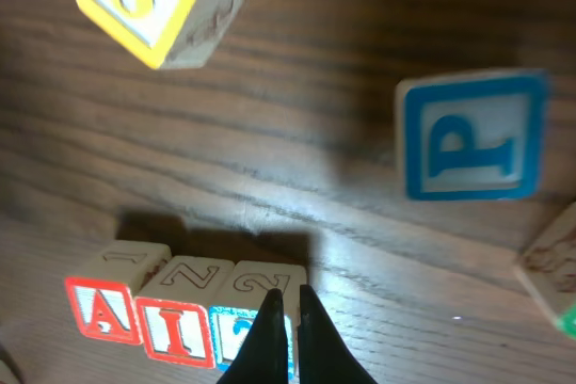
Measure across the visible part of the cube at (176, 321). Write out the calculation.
True span ≈ 4.1 cm
Opposite edges: (169, 362), (189, 256)
Span in pixels = √((189 - 169)² + (362 - 256)²) = 108 px
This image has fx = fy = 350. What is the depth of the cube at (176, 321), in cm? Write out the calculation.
Depth = focal length · true span / span in pixels = 350 · 4.1 / 108 = 13.3 cm
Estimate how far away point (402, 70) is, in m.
0.107
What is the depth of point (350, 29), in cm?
10.7
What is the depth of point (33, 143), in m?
0.151
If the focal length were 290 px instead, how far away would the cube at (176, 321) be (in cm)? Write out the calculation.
Depth = focal length · true span / span in pixels = 290 · 4.1 / 108 = 11.0 cm
